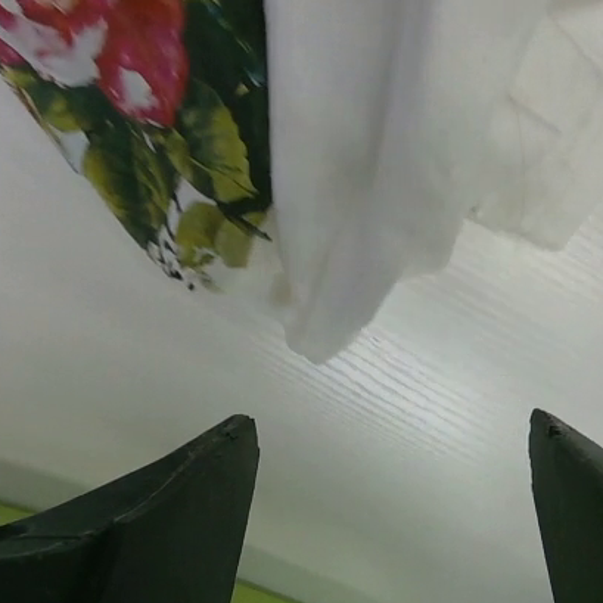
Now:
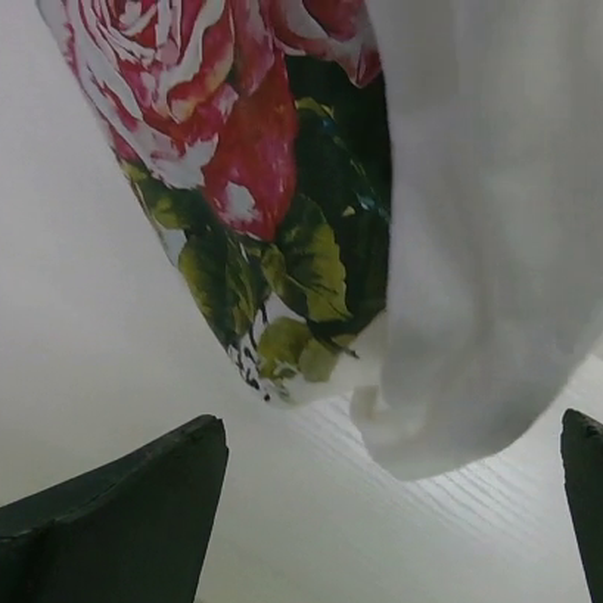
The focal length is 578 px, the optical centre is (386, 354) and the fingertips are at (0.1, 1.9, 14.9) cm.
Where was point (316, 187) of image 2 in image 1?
[207, 69]
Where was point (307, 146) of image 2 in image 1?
[193, 29]
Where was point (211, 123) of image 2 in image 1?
[97, 9]
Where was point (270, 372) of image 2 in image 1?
[190, 260]
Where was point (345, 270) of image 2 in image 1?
[245, 147]
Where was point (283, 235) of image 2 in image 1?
[182, 119]
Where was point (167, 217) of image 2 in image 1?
[63, 120]
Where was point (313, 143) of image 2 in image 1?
[198, 26]
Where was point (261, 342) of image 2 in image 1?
[178, 232]
